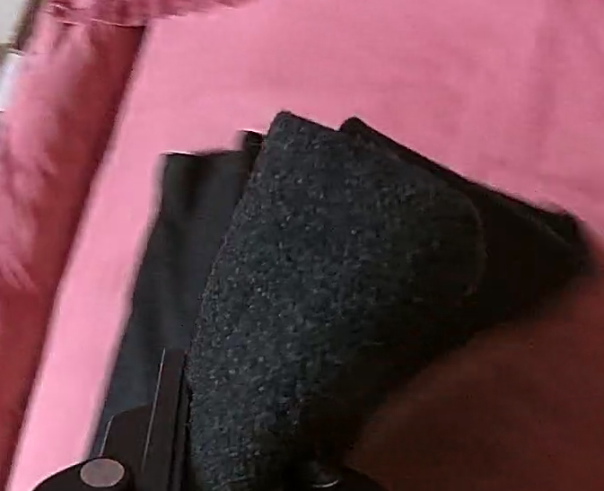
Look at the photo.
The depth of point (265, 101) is 55.2 cm.
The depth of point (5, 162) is 97.0 cm.
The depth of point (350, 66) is 44.1 cm.
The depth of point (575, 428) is 20.5 cm.
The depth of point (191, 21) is 83.3 cm.
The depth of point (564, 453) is 20.5 cm.
